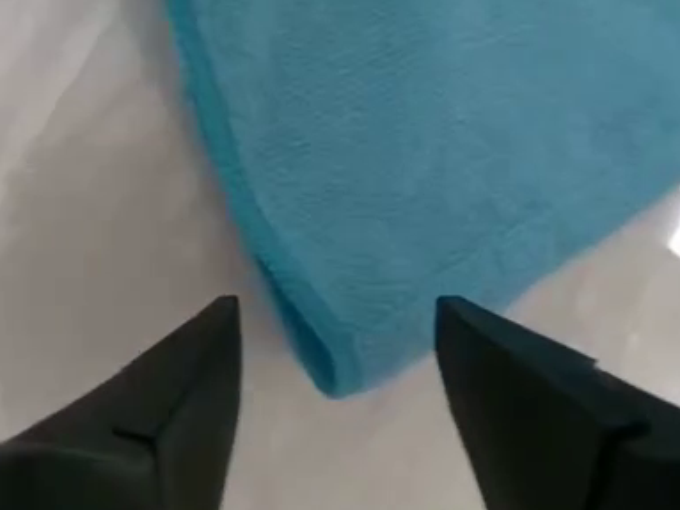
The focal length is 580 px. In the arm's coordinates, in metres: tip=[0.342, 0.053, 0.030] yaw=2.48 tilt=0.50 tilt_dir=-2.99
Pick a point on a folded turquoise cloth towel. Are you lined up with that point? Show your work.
Folded turquoise cloth towel: pixel (460, 103)
Spot straight below the gripper: (282, 313)
Gap right in the image ≈ 0.051 m
Gap up in the image ≈ 0.055 m
Image right, in the arm's axes = (cos(yaw), sin(yaw)) = (cos(2.48), sin(2.48)) = (-0.789, 0.614)
Image up, in the arm's axes = (-sin(yaw), cos(yaw)) = (-0.614, -0.789)
Move = gap right × image right + gap up × image up = 0.051 × (-0.789, 0.614) + 0.055 × (-0.614, -0.789) = (-0.074, -0.012) m
Target = tip + move = (0.342, 0.053) + (-0.074, -0.012) = (0.268, 0.041) m
Distance to move = √((-0.074)² + (-0.012)²) = 0.075 m
Lined up (within 0.02 m)? 0.075 ≥ 0.02, so no
